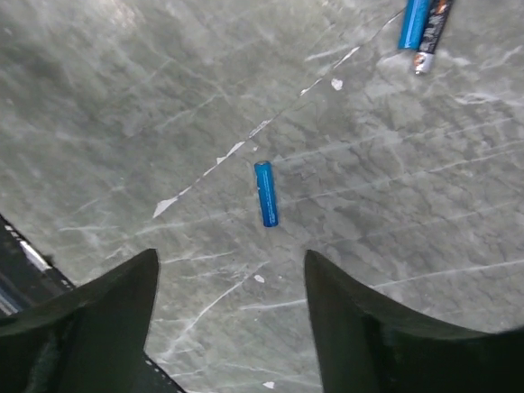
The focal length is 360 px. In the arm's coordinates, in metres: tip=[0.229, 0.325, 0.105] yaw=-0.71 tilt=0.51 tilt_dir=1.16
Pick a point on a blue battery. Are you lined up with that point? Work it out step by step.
Blue battery: at (266, 187)
Going straight down, the gripper lands at: (257, 191)
Offset right in the picture: about 0.006 m
Offset up in the picture: about 0.002 m
Picture right, in the arm's axes = (cos(yaw), sin(yaw)) = (cos(-0.71), sin(-0.71)) = (0.758, -0.652)
Picture up, in the arm's axes = (-sin(yaw), cos(yaw)) = (0.652, 0.758)
Move = offset right * picture right + offset up * picture up = 0.006 * (0.758, -0.652) + 0.002 * (0.652, 0.758) = (0.006, -0.002) m
Target = tip + move = (0.229, 0.325) + (0.006, -0.002) = (0.235, 0.323) m
Length of the move = sqrt(0.006^2 + (-0.002)^2) = 0.006 m
Lined up (within 0.02 m)? 0.006 < 0.02, so yes
